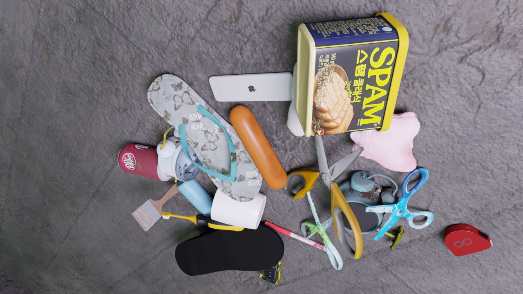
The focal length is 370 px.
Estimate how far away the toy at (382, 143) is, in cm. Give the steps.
Opposite edges: (350, 133), (417, 133)
Actual span across the line of sight ~ 9.4 cm
Span in the image = 417 - 350 = 67 px
Distance = focal length * actual span / span in the image = 370 * 9.4 / 67 = 51.9 cm
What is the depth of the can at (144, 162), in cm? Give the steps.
Opposite edges: (118, 164), (171, 177)
Actual span across the line of sight ~ 11.3 cm
Span in the image = sqrt((171 - 118)**2 + (177 - 164)**2) = 55 px
Distance = focal length * actual span / span in the image = 370 * 11.3 / 55 = 76.0 cm
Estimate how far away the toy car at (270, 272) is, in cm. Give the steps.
Opposite edges: (278, 261), (278, 283)
Actual span across the line of sight ~ 5.1 cm
Span in the image = 283 - 261 = 22 px
Distance = focal length * actual span / span in the image = 370 * 5.1 / 22 = 85.8 cm
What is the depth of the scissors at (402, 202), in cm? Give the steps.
Opposite edges: (426, 169), (374, 239)
Actual span across the line of sight ~ 13.3 cm
Span in the image = sqrt((426 - 374)**2 + (239 - 169)**2) = 87 px
Distance = focal length * actual span / span in the image = 370 * 13.3 / 87 = 56.6 cm
